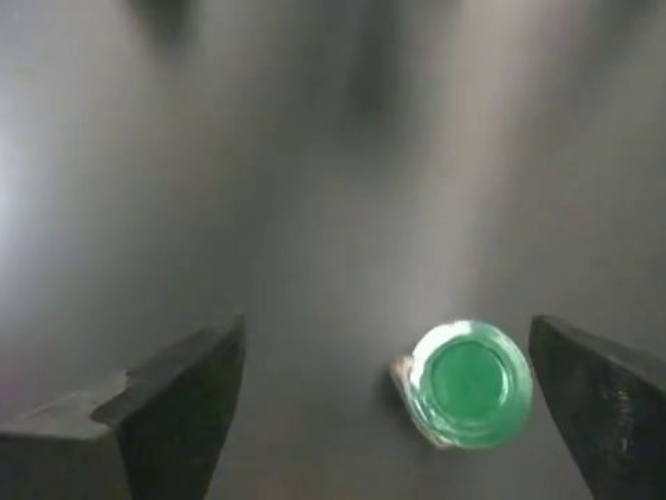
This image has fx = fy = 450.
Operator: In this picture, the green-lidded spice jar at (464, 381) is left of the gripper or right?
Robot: right
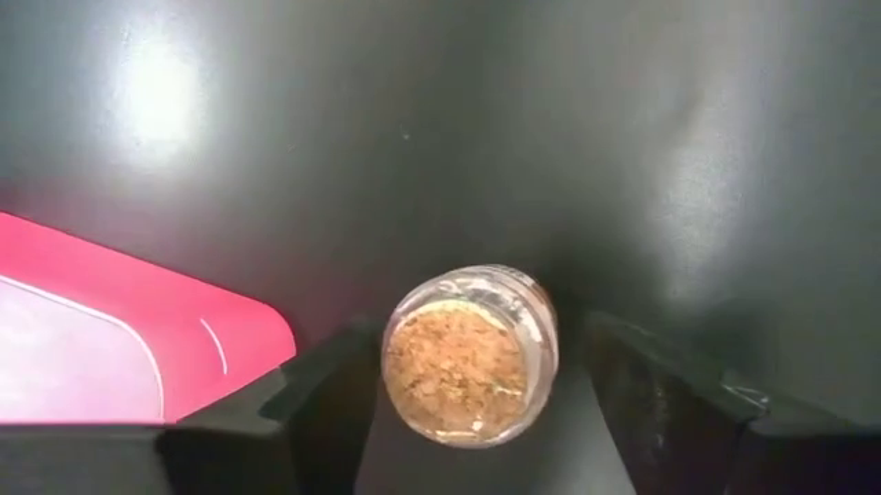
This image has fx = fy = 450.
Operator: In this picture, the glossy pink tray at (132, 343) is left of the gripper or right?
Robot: left
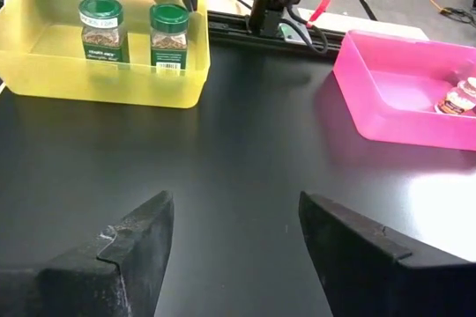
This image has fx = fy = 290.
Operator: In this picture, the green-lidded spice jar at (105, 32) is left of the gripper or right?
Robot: left
